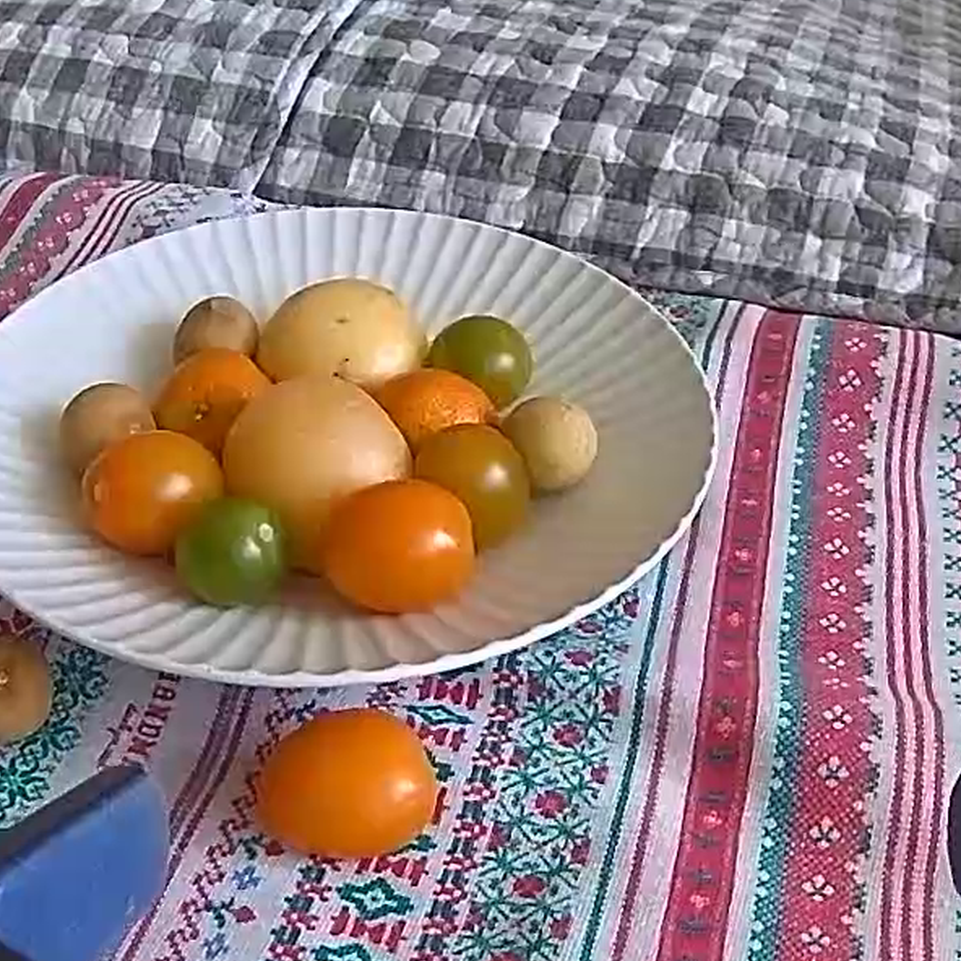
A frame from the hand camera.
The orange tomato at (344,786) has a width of 39 mm.
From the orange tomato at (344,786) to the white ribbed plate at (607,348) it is 168 mm.
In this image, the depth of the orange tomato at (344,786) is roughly 245 mm.
